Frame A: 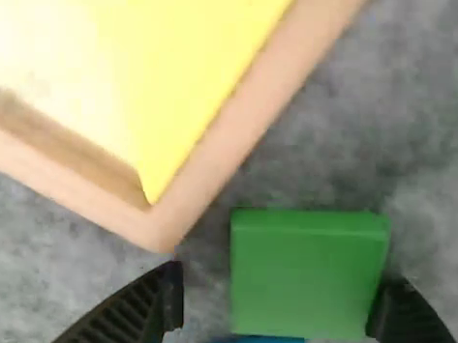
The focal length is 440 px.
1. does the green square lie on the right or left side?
right
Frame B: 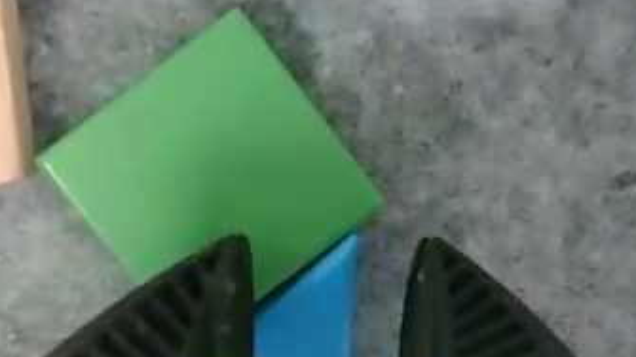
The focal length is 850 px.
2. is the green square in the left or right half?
left
